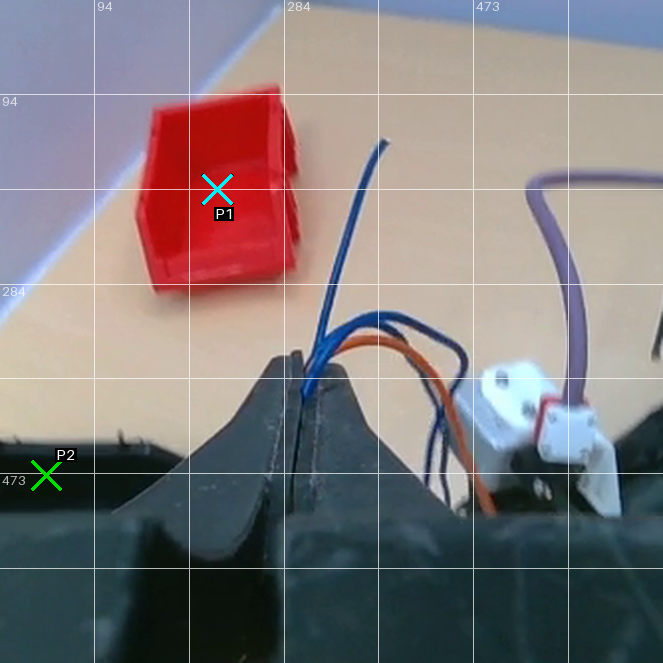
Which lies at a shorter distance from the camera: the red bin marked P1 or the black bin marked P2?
The black bin
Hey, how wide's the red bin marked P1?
About 13 centimetres
